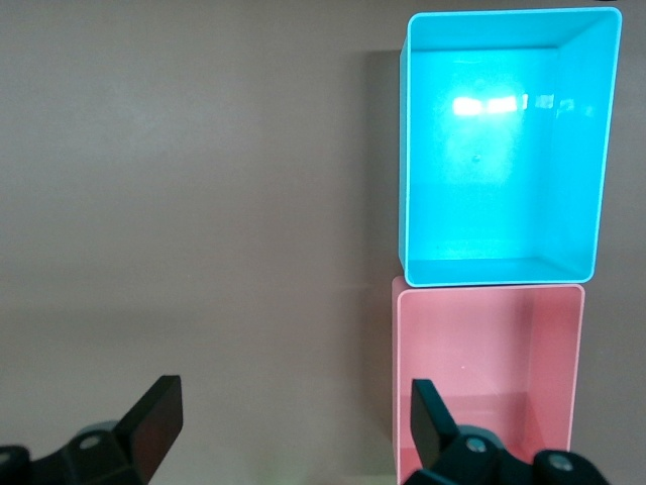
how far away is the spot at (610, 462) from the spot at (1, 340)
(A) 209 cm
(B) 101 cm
B

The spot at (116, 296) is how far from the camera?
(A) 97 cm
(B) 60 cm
B

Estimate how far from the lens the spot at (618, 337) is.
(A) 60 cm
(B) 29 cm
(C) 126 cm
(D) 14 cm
A

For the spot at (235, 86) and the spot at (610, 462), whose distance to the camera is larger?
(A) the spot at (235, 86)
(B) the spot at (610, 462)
B

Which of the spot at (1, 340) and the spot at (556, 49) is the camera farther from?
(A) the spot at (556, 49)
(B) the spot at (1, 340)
B

